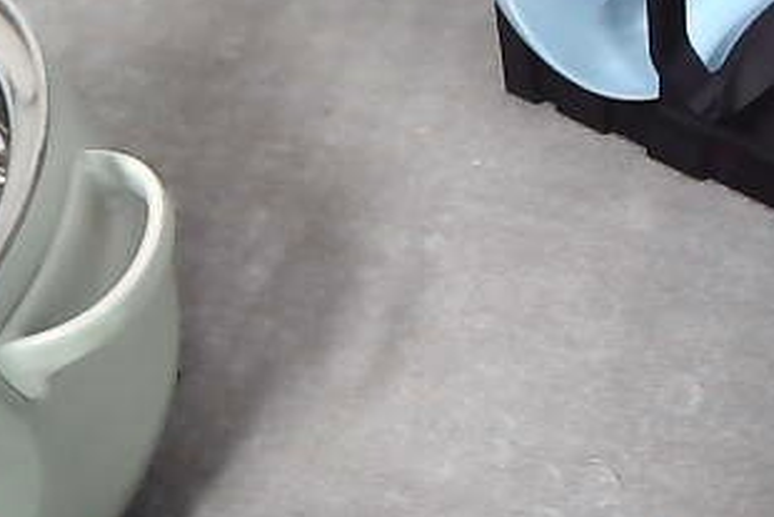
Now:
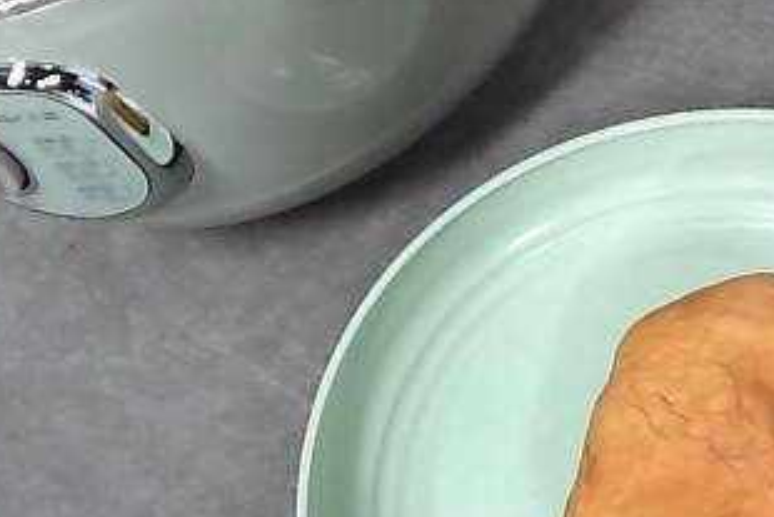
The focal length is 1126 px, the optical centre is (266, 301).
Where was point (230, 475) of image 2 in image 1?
out of view
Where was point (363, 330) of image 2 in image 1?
out of view
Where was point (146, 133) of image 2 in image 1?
out of view
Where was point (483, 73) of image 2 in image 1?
out of view
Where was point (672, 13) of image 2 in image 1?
[260, 463]
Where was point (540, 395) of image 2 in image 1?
out of view
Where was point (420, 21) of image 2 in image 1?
[33, 509]
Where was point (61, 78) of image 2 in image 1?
out of view
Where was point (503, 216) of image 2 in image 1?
out of view
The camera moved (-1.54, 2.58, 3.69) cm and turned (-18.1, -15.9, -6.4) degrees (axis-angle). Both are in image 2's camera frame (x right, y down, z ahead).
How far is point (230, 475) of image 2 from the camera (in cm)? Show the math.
In image 1: out of view, so can't triangulate
Depth ~ 34.9 cm
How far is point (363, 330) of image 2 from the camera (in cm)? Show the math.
In image 1: out of view, so can't triangulate
Depth ~ 31.8 cm
